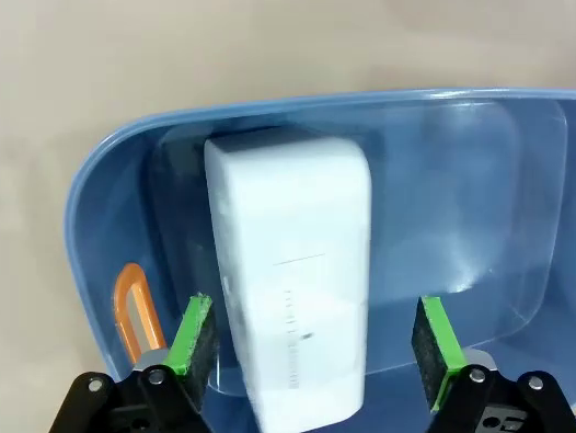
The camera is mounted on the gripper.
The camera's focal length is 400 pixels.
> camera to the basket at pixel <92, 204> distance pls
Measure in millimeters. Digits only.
119
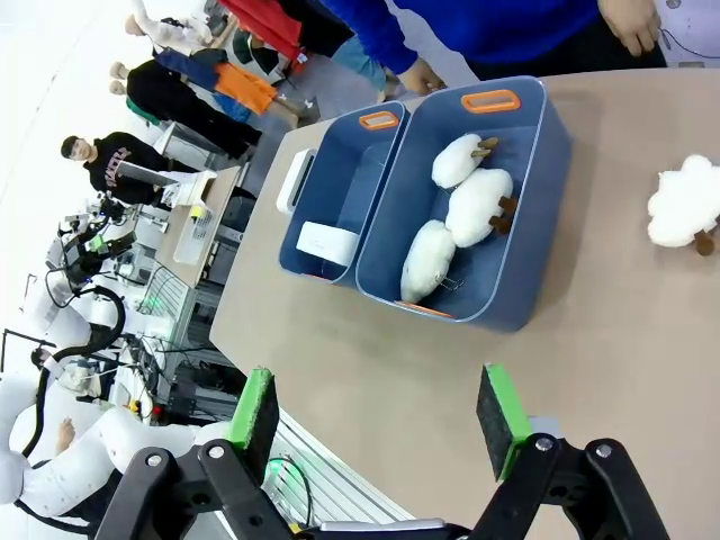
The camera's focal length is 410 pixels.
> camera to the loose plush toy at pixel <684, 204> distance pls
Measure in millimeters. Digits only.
284
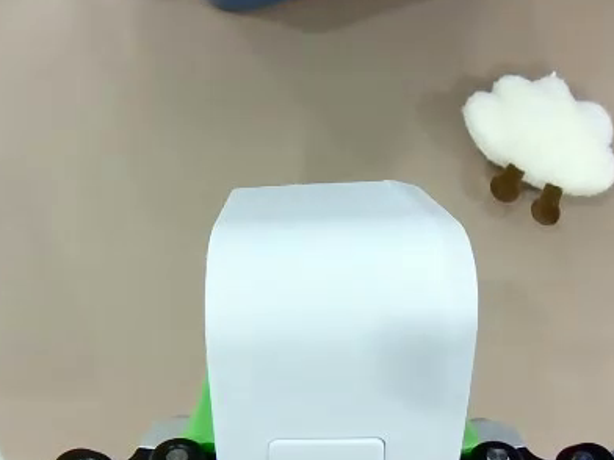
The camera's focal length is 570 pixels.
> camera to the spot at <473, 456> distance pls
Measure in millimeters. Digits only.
102
